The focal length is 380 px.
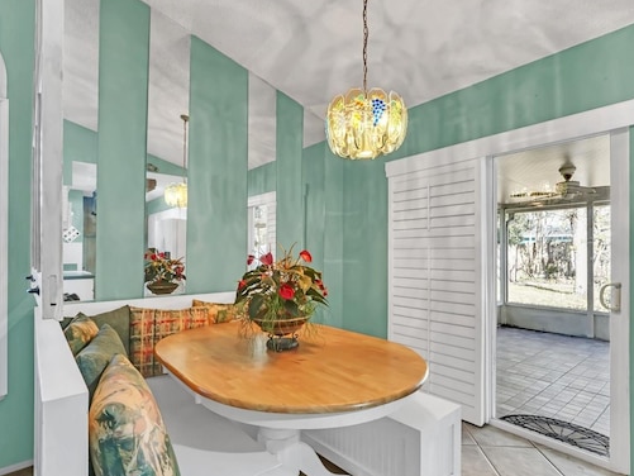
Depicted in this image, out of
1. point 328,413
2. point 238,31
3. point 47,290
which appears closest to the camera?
point 47,290

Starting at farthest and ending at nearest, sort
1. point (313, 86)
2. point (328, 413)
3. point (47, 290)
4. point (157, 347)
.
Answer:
point (313, 86) > point (157, 347) > point (328, 413) > point (47, 290)

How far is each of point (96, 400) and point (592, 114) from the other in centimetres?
257

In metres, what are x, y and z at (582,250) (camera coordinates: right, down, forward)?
(3.41, 0.16, 4.98)

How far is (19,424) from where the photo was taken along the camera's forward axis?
199 centimetres

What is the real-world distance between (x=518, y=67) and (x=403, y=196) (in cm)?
113

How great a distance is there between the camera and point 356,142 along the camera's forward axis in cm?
171

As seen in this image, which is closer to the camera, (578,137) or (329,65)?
(578,137)

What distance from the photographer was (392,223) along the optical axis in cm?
316

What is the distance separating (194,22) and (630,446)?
3.57 metres

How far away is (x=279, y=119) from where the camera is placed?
10.8ft

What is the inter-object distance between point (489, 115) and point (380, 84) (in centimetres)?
81

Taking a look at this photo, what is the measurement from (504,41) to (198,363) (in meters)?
2.40

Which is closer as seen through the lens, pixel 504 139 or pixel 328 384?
pixel 328 384

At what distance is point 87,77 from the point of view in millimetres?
2262

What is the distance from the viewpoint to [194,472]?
122 cm

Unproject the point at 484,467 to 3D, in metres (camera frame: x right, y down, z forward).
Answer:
(0.91, 1.26, 2.07)

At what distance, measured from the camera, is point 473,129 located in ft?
8.70

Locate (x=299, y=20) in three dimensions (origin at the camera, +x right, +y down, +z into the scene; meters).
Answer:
(-0.12, -1.37, 2.41)

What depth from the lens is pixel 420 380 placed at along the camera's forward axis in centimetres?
135

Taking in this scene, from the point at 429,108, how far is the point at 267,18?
1.34 meters

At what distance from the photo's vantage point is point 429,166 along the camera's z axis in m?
2.89

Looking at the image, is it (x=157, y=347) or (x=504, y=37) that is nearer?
(x=157, y=347)
